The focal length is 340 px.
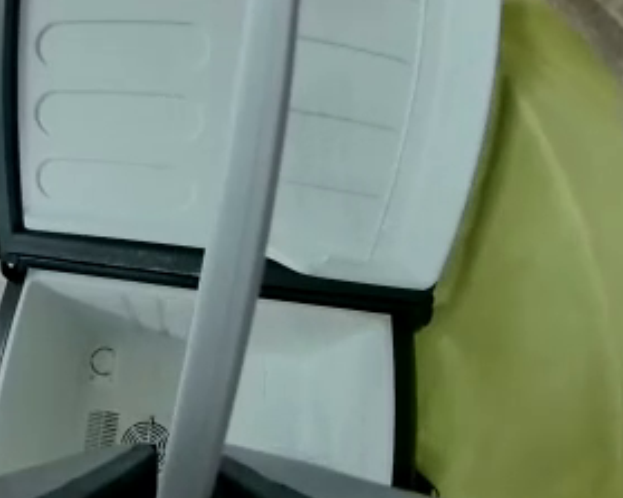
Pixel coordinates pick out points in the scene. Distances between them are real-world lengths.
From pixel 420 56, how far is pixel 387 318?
0.265 meters

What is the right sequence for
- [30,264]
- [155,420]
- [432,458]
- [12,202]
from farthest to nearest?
[155,420]
[432,458]
[30,264]
[12,202]

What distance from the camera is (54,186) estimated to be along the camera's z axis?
9.21 inches

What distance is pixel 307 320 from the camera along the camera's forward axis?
401 mm

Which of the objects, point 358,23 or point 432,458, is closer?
point 358,23

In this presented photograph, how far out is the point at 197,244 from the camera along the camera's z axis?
0.943 feet

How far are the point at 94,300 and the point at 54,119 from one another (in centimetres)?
21.3

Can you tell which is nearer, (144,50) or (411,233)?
(144,50)

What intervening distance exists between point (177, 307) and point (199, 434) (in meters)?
0.313

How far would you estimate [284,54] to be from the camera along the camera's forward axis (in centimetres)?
6.8

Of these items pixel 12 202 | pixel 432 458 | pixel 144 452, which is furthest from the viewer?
pixel 432 458

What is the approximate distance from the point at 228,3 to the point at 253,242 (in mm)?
264

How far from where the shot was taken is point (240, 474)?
75 millimetres

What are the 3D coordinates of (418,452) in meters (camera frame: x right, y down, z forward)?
(0.134, 0.218, 0.362)

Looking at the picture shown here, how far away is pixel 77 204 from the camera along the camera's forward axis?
0.805 ft

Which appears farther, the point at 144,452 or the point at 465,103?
the point at 465,103

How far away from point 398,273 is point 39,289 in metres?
0.367

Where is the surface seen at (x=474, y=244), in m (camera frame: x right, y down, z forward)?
(0.172, -0.006, 0.374)

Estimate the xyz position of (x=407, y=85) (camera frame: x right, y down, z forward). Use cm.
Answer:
(8.2, -12.7, 27.4)

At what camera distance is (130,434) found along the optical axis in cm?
39.9

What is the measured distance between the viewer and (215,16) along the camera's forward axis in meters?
0.239

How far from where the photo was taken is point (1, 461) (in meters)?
0.201

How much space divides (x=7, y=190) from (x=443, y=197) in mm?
380
